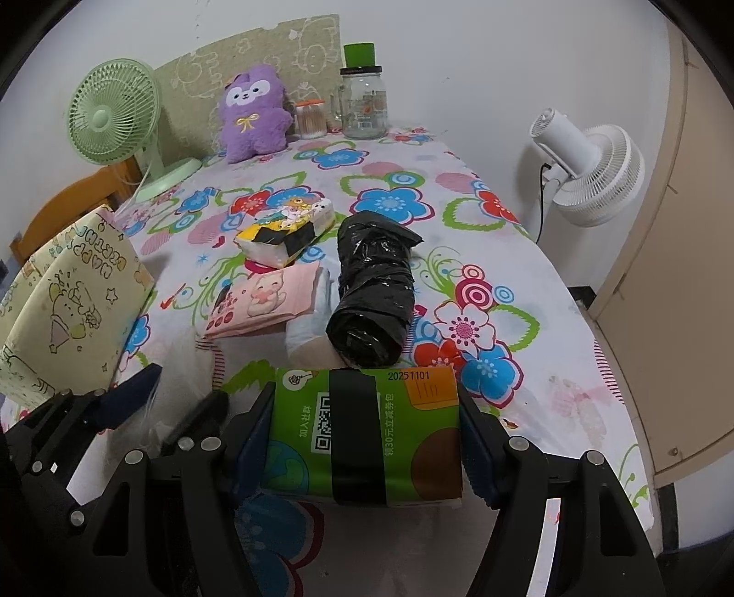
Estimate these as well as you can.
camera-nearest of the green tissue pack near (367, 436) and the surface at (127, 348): the green tissue pack near (367, 436)
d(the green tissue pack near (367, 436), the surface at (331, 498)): 26 millimetres
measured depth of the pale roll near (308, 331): 149 millimetres
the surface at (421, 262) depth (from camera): 206 millimetres
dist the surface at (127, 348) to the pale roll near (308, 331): 169 millimetres
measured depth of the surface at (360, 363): 131 millimetres
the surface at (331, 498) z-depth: 81 millimetres
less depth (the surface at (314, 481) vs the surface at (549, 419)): the surface at (314, 481)
